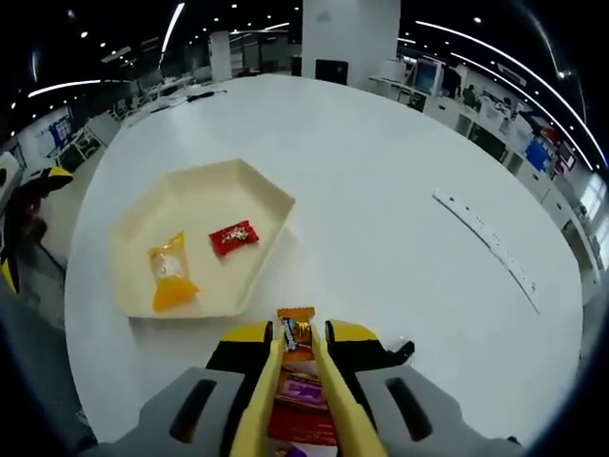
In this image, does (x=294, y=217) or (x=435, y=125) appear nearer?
(x=294, y=217)

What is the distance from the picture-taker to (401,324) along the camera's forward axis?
0.482 ft

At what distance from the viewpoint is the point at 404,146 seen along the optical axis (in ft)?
1.21

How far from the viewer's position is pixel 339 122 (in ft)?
1.40

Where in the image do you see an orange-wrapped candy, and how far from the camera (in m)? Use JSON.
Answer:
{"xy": [296, 329], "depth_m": 0.117}

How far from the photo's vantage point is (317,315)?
0.505 feet

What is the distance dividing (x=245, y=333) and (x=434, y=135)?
0.67m

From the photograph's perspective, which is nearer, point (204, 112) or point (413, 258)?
point (413, 258)

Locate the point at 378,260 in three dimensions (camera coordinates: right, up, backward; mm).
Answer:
(77, -27, -189)

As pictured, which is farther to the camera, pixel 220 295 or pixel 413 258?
pixel 413 258

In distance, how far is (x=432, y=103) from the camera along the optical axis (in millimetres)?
1375

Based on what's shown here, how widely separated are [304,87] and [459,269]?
942 mm

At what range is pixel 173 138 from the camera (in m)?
0.40

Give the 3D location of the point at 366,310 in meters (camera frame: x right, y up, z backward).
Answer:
(0.056, -0.066, -0.157)

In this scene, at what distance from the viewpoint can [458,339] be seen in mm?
129

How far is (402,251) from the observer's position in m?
0.20

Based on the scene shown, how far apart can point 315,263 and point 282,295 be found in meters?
0.04

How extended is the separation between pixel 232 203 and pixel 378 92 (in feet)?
9.41
